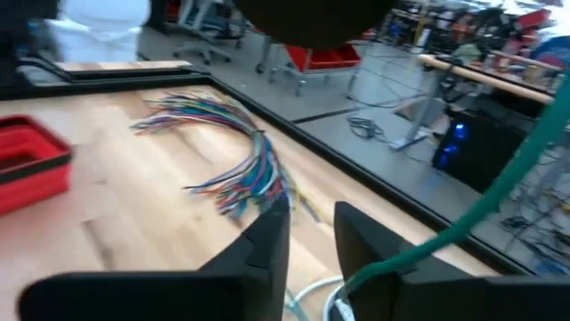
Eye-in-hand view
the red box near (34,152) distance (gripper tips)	40.3 cm
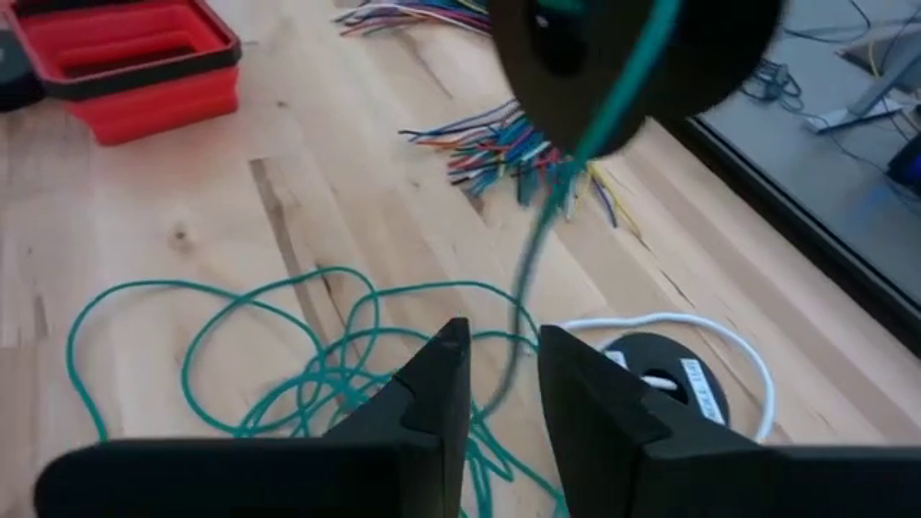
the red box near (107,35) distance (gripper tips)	40.8 cm
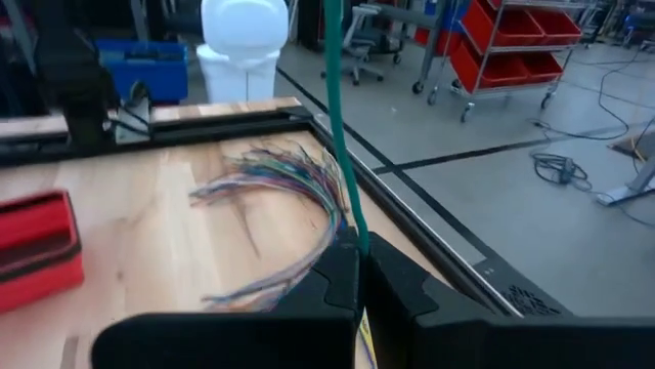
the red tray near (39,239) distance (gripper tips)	41.2 cm
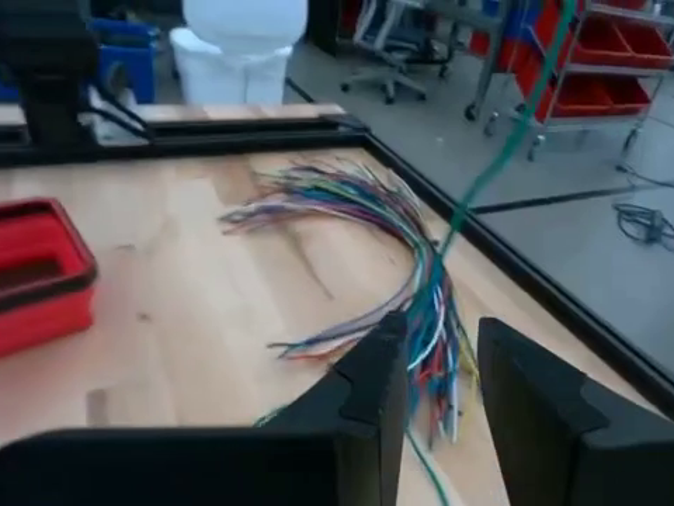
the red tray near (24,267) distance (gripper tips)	37.8 cm
